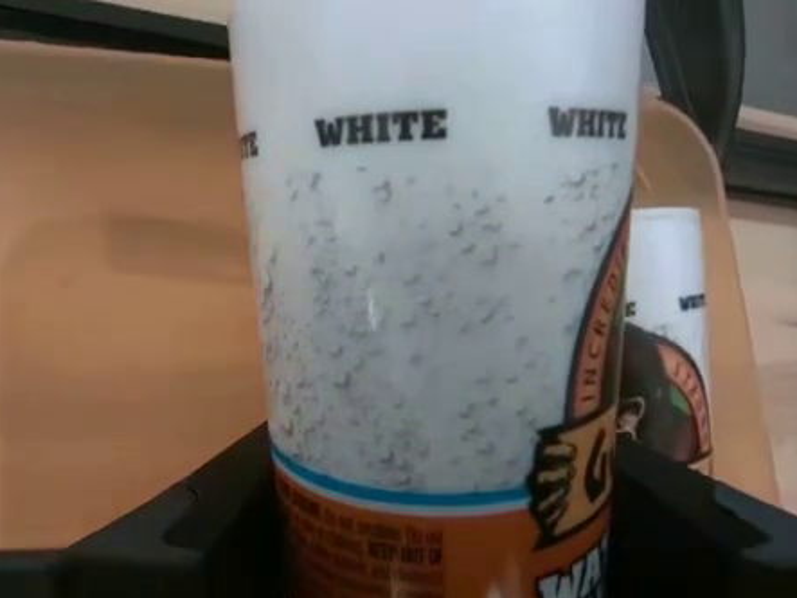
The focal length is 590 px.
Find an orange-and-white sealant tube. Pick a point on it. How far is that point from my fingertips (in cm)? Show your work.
Where the fingertips would meet: at (429, 426), depth ≈ 10.9 cm
Orange-and-white sealant tube: at (425, 271), depth ≈ 6.1 cm
Forward = object depth − fingertip depth = 6.1 − 10.9 = -4.8 cm
Right of the fingertips ≈ -0.5 cm
Down from the fingertips ≈ -2.4 cm
Total distance = √(forward² + right² + down²) = √((-4.8)² + (-0.5)² + (-2.4)²) = 5.4 cm
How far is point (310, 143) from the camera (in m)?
0.06
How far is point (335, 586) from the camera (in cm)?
7.1
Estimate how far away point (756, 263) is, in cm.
23.9
